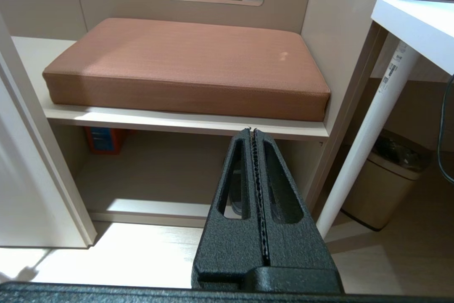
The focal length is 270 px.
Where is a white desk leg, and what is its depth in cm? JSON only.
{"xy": [406, 55], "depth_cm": 43.8}
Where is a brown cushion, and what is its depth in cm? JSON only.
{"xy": [144, 64], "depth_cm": 66.5}
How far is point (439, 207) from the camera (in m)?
1.039
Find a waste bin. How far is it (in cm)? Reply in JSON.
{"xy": [398, 160], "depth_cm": 78.4}
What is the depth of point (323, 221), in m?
0.739
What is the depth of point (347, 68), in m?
0.563
